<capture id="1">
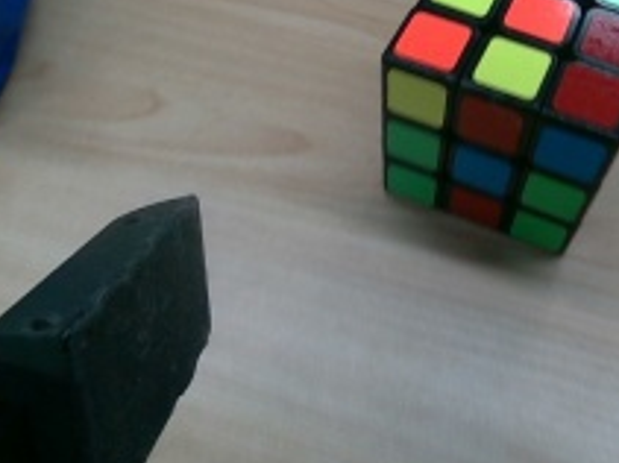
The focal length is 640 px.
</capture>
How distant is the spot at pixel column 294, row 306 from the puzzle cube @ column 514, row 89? About 0.081 metres apart.
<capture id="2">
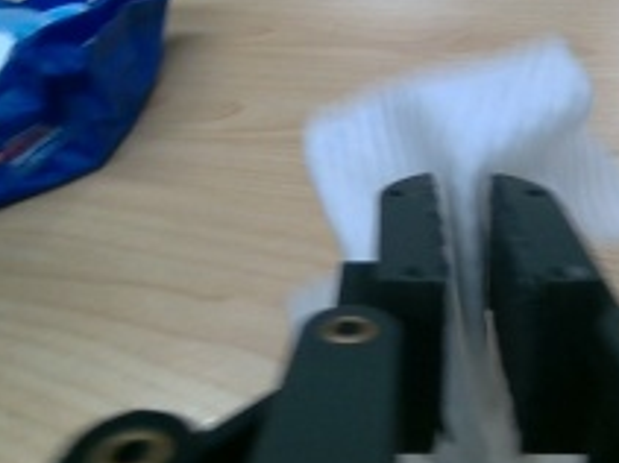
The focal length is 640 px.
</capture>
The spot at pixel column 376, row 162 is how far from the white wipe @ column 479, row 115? Around 0.020 metres.
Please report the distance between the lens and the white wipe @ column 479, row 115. I'd estimate 0.103 metres.
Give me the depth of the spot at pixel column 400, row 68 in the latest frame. About 0.281 metres from the camera.
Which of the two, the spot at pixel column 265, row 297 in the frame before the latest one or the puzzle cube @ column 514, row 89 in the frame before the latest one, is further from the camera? the spot at pixel column 265, row 297 in the frame before the latest one
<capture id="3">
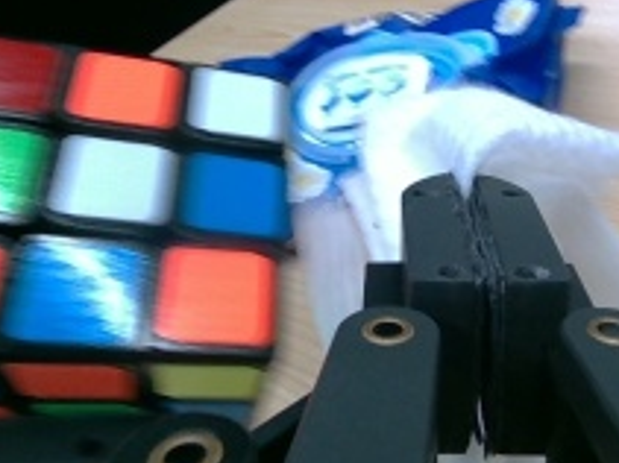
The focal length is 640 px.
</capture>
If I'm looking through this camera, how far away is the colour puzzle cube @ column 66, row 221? That's 0.100 metres.
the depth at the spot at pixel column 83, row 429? Close to 0.108 metres.
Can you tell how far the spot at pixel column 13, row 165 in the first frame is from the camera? Close to 0.206 metres.
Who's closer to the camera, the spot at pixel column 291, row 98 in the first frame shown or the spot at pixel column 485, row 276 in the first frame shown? The spot at pixel column 485, row 276 in the first frame shown is nearer the lens.
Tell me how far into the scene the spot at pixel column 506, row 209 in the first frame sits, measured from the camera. 0.167 metres from the camera.
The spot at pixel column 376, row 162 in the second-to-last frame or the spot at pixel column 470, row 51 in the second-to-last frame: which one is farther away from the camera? The spot at pixel column 470, row 51 in the second-to-last frame lies farther out.
